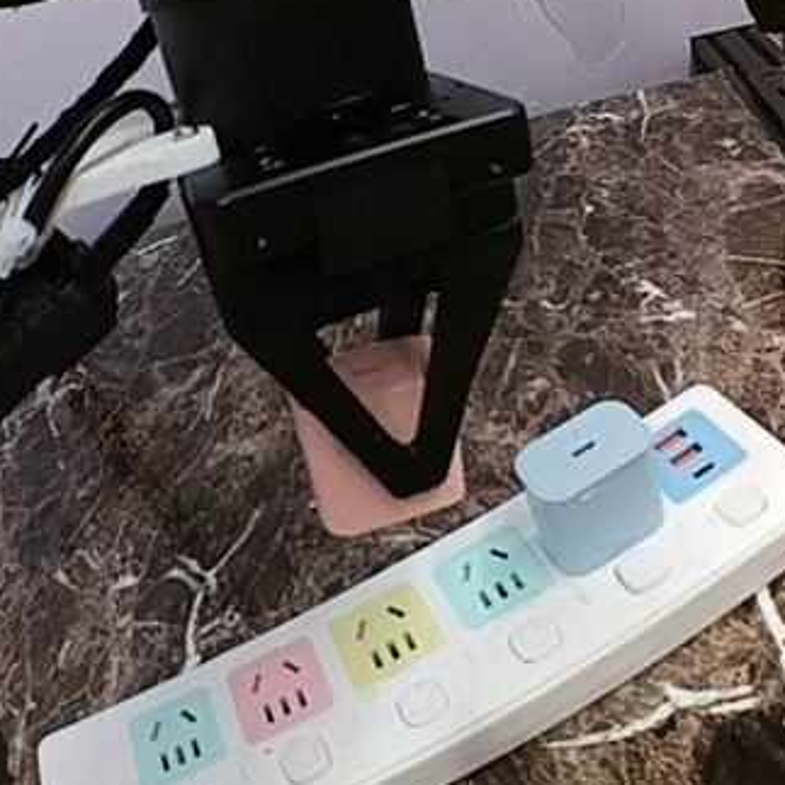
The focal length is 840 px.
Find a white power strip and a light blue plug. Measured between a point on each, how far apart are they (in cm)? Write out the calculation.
White power strip: pixel (450, 659), depth ≈ 25.7 cm
Light blue plug: pixel (591, 477), depth ≈ 24.2 cm
Offset in the image plane ≈ 7.4 cm
Depth offset = 25.7 - 24.2 = 1.5 cm
Total distance = √(offset in the image plane² + depth offset²) = √(7.4² + 1.5²) = 7.6 cm
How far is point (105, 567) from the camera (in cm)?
39.7
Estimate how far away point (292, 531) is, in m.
0.372
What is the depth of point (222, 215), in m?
0.142
